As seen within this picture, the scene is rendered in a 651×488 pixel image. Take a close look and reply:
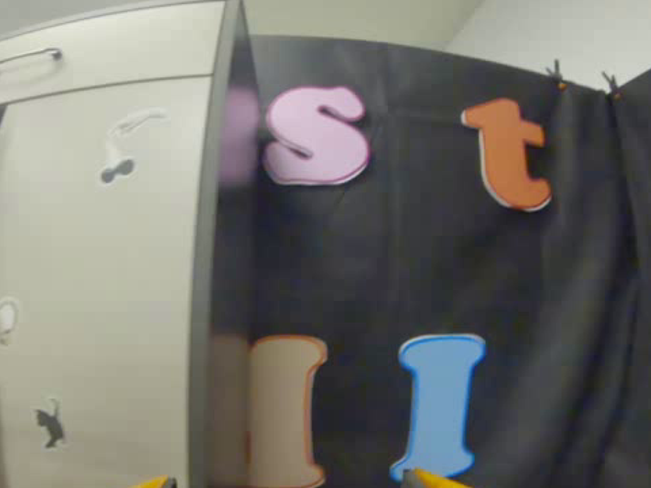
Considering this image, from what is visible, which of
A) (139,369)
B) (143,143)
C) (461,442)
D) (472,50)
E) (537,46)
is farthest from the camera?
(472,50)

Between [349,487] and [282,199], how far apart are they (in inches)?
22.11

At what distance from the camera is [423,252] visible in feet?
2.33

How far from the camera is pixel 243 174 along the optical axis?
0.53 m

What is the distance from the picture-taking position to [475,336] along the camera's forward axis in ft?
2.24

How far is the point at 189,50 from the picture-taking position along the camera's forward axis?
0.42 m

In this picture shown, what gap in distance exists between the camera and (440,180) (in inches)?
29.33

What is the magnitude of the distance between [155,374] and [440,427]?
0.52m

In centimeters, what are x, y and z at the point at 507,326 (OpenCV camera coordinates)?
(31.8, 15.1, 69.2)

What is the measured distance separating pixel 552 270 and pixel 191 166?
647 millimetres

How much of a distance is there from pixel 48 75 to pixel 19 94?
43 millimetres

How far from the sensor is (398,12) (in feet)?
5.71

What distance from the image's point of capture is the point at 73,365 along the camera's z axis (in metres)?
0.32

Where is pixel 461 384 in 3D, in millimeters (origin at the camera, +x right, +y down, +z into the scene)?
(233, 257, 665)

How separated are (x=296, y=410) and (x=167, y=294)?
1.318ft

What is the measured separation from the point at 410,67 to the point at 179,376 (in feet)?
2.58

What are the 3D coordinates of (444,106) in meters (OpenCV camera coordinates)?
(0.234, -0.308, 0.793)

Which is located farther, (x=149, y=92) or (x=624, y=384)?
(x=624, y=384)

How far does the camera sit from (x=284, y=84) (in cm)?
78.0

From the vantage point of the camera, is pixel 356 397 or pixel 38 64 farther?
pixel 356 397

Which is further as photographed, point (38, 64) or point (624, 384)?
point (624, 384)

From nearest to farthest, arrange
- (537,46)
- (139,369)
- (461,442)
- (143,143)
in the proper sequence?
(139,369), (143,143), (461,442), (537,46)

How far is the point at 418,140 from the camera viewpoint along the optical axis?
76.3cm
